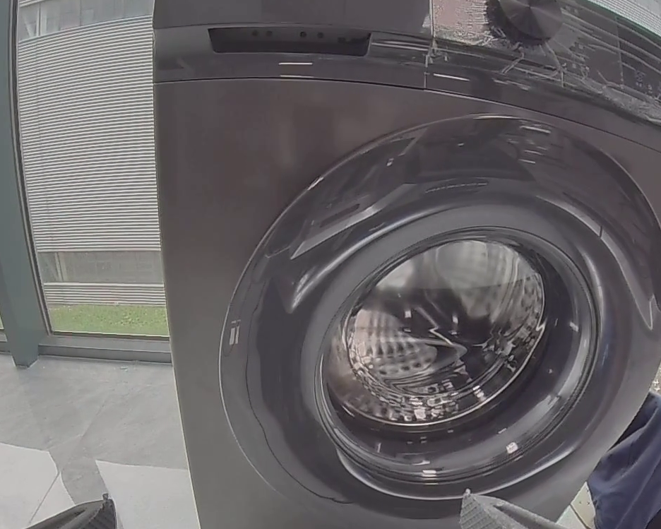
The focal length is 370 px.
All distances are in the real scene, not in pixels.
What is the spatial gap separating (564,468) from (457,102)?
0.43 meters

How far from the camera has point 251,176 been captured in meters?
0.29

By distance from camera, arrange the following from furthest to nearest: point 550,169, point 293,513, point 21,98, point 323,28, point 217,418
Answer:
1. point 21,98
2. point 293,513
3. point 217,418
4. point 550,169
5. point 323,28

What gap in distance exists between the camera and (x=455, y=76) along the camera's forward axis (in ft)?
0.90

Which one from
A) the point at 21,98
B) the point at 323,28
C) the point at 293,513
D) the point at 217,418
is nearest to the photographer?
the point at 323,28

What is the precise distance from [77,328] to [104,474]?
659 millimetres

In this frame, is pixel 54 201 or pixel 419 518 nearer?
pixel 419 518

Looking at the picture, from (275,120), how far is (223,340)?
0.18 metres

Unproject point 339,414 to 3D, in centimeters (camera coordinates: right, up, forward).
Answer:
(1.3, -17.7, 41.2)

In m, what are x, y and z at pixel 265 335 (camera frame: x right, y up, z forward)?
(-0.054, -0.060, 0.302)

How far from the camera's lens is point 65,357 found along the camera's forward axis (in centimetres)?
104.7

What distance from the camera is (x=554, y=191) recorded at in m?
0.29

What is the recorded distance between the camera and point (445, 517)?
0.40 m

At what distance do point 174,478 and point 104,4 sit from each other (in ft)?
4.17

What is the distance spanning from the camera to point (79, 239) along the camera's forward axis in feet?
3.31

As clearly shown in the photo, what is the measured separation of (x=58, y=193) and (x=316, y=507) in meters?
1.14

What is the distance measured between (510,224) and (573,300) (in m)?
0.13

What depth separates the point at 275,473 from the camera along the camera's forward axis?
1.148ft

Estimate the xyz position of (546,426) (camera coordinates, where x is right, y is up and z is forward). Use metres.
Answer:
(0.262, -0.182, 0.380)

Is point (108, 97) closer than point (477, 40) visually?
No

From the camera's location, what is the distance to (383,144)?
10.24 inches

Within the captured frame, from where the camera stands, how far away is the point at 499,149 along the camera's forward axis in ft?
0.90
